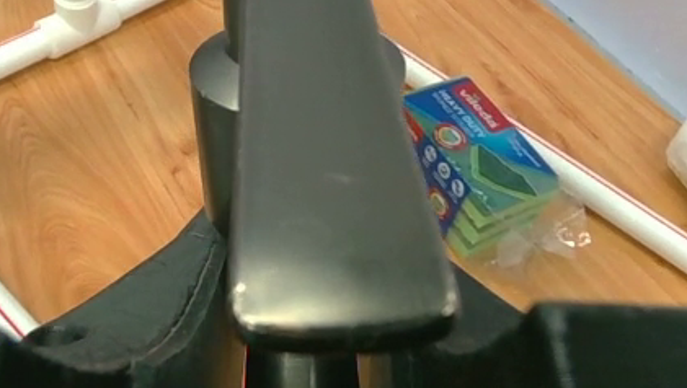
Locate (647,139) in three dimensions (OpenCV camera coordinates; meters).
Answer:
(0.270, -0.050, 0.639)

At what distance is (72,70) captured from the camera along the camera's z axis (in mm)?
553

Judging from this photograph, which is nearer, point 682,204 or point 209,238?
point 209,238

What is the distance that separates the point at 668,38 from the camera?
0.676 metres

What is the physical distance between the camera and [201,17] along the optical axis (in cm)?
62.4

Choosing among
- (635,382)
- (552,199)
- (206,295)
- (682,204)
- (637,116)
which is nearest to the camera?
(635,382)

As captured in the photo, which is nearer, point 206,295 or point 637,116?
point 206,295

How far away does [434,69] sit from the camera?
64.0 centimetres

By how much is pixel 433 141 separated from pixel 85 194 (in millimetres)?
247

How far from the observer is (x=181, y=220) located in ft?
1.602

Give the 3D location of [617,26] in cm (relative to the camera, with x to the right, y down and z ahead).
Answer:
(27.8, -17.1, 71.4)

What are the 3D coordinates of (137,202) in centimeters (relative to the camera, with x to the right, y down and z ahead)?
(-14.6, 0.6, 49.1)

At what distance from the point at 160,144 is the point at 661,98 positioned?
1.579 ft

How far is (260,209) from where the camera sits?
73mm

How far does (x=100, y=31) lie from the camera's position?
1.856ft

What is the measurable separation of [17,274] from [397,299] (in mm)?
431

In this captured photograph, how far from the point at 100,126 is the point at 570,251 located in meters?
0.368

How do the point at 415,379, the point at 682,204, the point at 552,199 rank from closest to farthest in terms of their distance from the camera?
the point at 415,379
the point at 552,199
the point at 682,204

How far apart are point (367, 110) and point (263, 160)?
1.5 centimetres

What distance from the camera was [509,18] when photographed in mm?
716

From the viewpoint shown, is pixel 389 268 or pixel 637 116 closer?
pixel 389 268

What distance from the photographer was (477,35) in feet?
2.250

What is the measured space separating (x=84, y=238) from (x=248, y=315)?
43.3 cm
